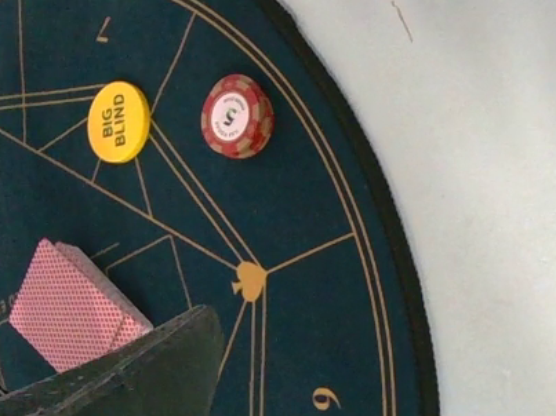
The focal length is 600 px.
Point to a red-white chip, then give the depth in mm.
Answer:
(236,116), 331 mm

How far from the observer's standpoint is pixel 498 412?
25.0cm

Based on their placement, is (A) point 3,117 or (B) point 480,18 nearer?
(B) point 480,18

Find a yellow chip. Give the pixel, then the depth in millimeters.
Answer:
[119, 121], 396 millimeters

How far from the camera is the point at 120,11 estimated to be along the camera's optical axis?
410 mm

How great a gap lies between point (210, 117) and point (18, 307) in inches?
7.63

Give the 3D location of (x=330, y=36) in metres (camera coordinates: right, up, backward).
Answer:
(0.029, 0.090, -0.320)

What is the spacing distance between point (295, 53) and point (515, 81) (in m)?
0.121

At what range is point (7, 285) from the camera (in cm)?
46.0

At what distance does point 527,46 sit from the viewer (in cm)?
25.7

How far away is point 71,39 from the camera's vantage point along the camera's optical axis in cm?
43.6

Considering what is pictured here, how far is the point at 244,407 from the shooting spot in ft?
1.082

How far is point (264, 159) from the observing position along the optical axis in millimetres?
333

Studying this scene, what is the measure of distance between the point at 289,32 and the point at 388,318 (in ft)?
0.536

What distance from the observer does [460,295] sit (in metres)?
0.266

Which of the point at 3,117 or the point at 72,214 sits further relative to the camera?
the point at 3,117

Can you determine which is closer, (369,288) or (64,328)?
(369,288)

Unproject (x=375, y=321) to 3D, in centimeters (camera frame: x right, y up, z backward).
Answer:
(4.8, -5.6, -28.5)

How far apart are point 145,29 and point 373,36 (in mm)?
158
